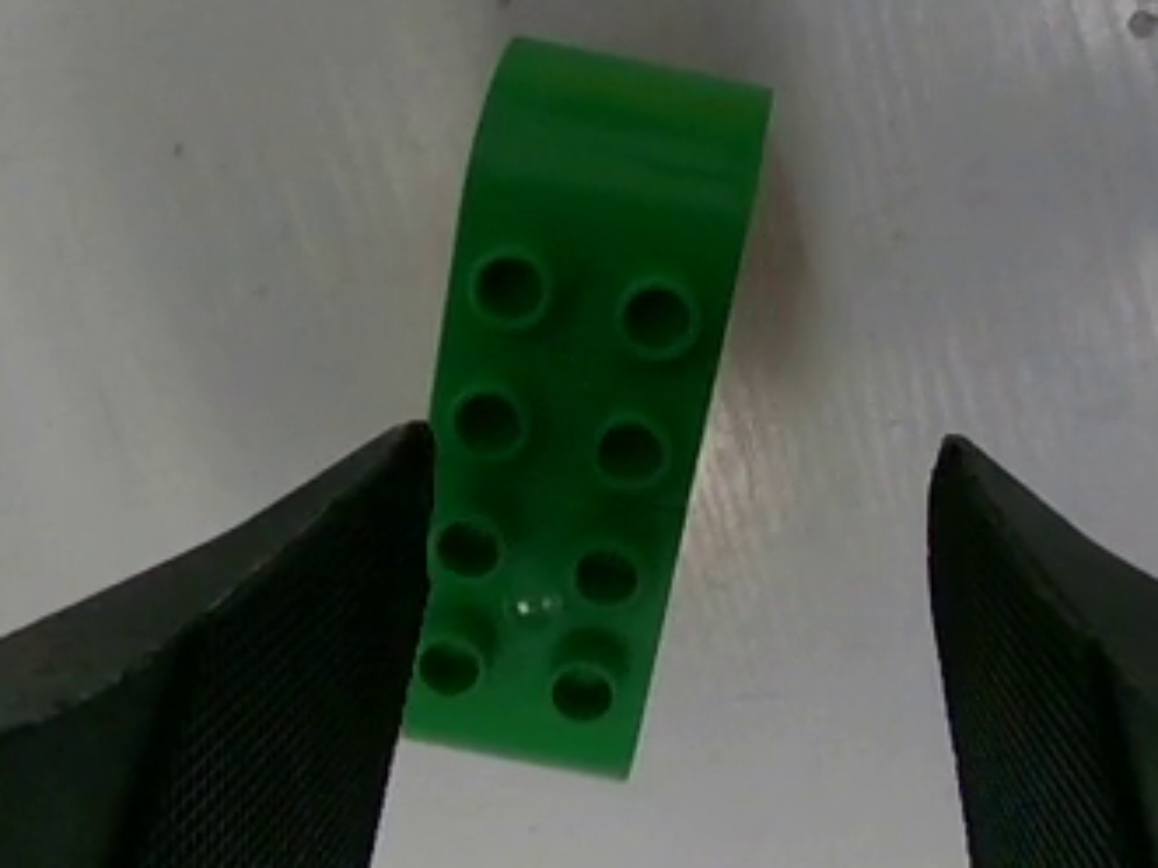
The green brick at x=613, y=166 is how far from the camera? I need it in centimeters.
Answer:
14.8 cm.
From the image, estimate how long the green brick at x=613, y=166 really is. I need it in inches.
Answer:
It's about 3.3 in long.
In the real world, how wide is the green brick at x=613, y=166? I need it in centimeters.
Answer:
About 3.0 cm across.
